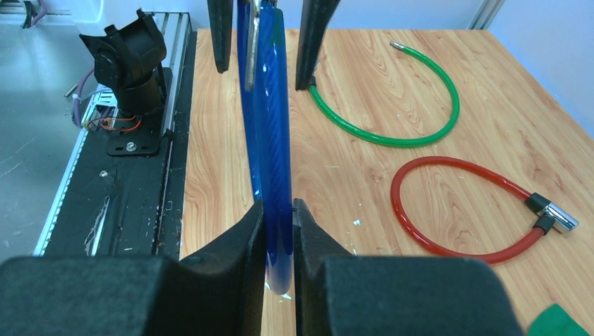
Prompt: Give the along-axis distance from the fingertip plane to the green cloth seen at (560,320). [inches]
Response: Still 0.3 inches.

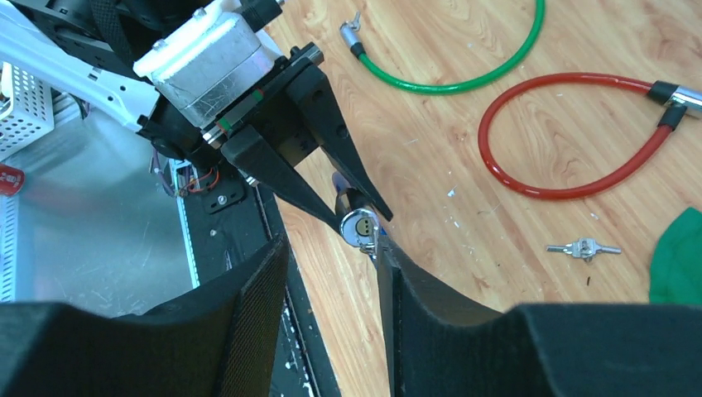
Prompt: Give the along-axis distance from the fingertip plane to the small silver key seen at (584,248). [inches]
Response: Still 5.1 inches.

